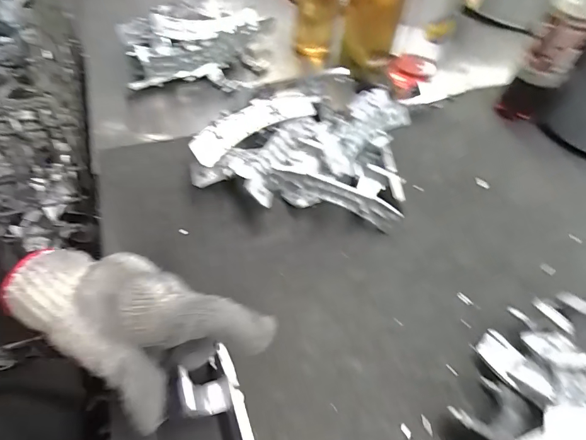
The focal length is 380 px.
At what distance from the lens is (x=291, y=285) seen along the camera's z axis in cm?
38.2

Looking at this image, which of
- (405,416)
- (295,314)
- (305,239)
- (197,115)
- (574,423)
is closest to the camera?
(574,423)

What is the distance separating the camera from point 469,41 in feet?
2.23

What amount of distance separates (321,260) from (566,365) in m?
0.22

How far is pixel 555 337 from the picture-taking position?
0.31 m

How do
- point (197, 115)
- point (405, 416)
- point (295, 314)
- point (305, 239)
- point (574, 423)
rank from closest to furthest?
point (574, 423), point (405, 416), point (295, 314), point (305, 239), point (197, 115)

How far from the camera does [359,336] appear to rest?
358mm

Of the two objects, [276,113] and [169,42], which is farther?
[169,42]

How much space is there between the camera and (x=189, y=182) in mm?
447

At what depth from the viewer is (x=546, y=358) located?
0.30 metres

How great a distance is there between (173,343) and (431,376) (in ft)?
0.75

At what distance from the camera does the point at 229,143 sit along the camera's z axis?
0.41m

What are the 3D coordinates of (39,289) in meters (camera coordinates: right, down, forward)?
(-0.169, 0.046, 0.247)

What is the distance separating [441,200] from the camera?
46.6 centimetres

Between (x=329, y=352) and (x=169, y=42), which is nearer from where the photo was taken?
(x=329, y=352)

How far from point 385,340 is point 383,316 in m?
0.02

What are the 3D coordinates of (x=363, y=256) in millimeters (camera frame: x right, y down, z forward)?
(76, 40, 407)

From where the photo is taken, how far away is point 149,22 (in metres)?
0.56

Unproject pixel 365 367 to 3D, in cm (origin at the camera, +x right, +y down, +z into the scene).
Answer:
(6.5, 13.4, 34.2)

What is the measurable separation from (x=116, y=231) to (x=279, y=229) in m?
0.19

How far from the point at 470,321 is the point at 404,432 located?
0.13 meters

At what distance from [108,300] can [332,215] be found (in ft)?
0.84

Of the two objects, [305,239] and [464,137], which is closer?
[305,239]
